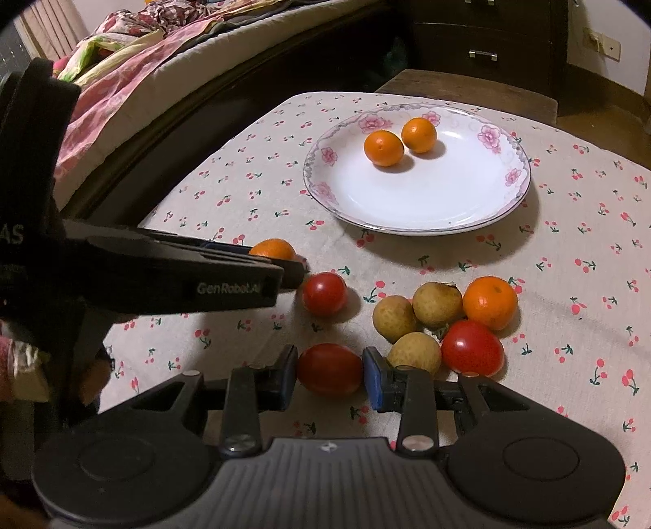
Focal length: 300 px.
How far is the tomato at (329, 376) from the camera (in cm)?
14.2
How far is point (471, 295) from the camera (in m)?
0.159
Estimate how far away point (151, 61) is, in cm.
28.5
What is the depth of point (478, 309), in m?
0.153
